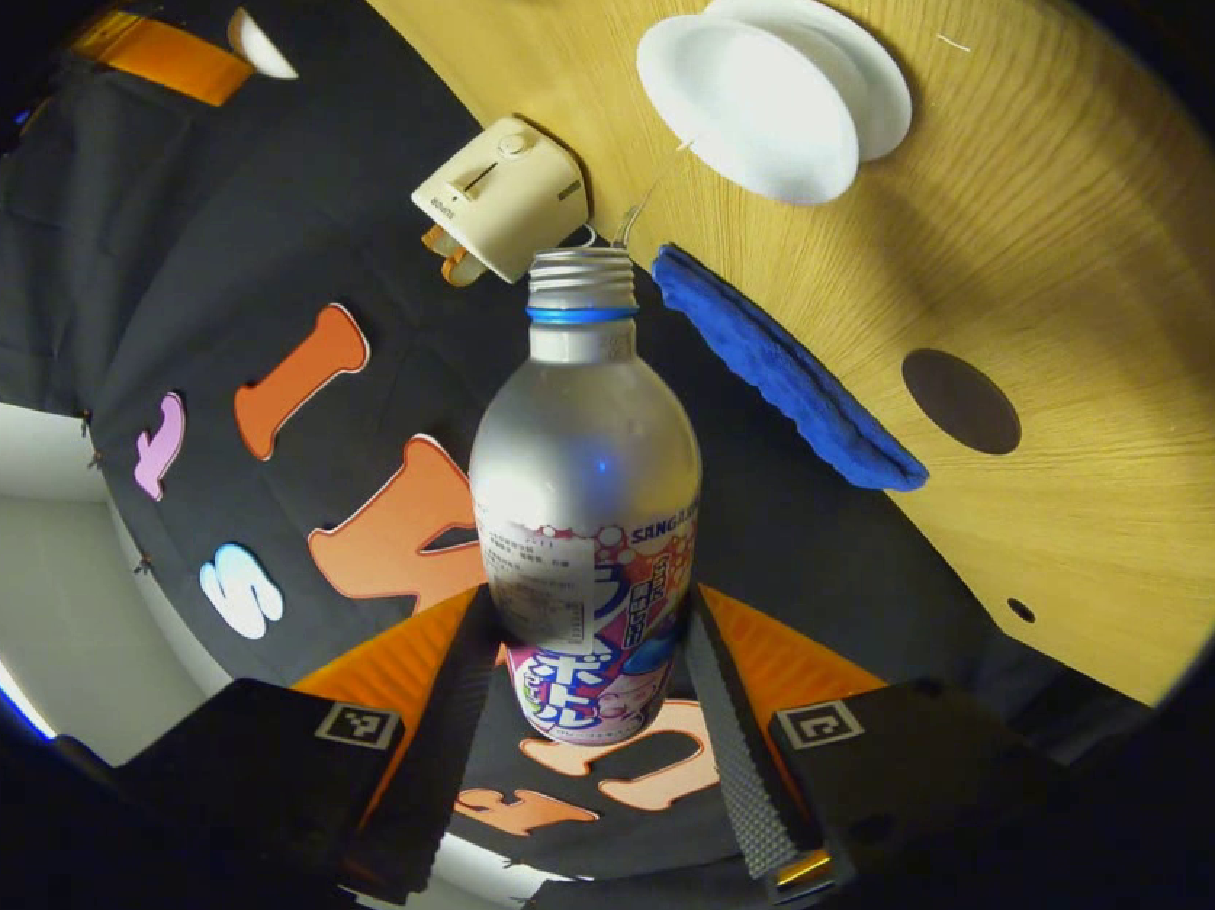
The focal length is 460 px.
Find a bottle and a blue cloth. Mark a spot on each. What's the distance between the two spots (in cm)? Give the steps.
Bottle: pixel (585, 446), depth ~ 9.3 cm
Blue cloth: pixel (739, 330), depth ~ 40.8 cm
Offset in the image plane ~ 17.0 cm
Depth offset = 40.8 - 9.3 = 31.5 cm
Distance = sqrt(offset in the image plane**2 + depth offset**2) = sqrt(17.0**2 + 31.5**2) = 35.8 cm
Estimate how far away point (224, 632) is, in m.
0.674
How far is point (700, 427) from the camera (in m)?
0.546
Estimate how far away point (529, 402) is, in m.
0.100
